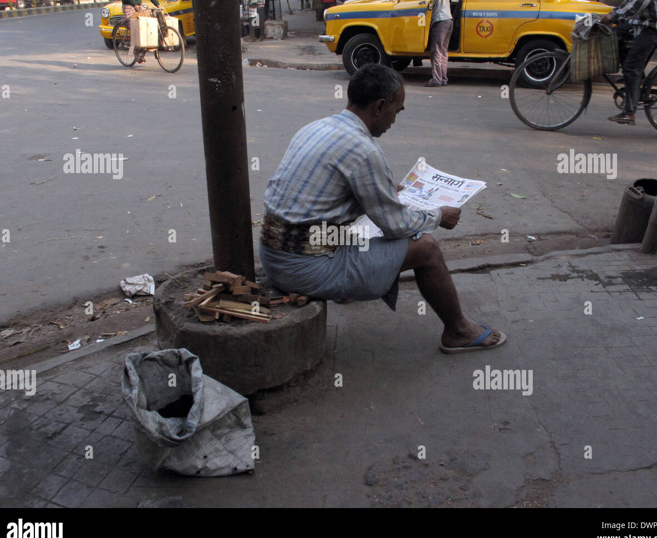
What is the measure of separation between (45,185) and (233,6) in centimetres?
403

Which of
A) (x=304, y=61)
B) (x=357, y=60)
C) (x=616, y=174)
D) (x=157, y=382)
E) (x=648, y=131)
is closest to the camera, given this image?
(x=157, y=382)

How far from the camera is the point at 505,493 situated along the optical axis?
7.89 ft

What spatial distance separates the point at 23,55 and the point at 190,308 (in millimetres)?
13908

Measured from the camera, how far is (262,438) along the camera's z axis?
2.74 m

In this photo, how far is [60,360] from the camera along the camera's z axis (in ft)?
10.9

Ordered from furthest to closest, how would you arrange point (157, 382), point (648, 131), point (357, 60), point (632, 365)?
point (357, 60), point (648, 131), point (632, 365), point (157, 382)

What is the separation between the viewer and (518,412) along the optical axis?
286 centimetres

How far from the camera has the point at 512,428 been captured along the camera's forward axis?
2.76 meters

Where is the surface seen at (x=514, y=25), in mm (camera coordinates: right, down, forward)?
(2965, -3889, 10012)

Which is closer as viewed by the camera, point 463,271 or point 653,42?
point 463,271

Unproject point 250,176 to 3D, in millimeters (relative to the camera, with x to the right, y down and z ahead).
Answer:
(-747, -894, 6098)

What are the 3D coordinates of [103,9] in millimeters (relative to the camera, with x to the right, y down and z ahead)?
(-5365, -6179, 15116)

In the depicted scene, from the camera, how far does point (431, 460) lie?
8.48 ft

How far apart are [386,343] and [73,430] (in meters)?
1.62

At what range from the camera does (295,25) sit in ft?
76.3

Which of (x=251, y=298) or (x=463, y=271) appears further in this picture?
(x=463, y=271)

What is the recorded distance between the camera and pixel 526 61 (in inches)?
296

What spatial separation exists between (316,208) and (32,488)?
160 cm

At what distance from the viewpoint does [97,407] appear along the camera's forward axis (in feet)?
9.66

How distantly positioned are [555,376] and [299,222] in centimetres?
147

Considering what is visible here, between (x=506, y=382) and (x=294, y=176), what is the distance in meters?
1.43

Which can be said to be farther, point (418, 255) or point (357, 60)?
point (357, 60)
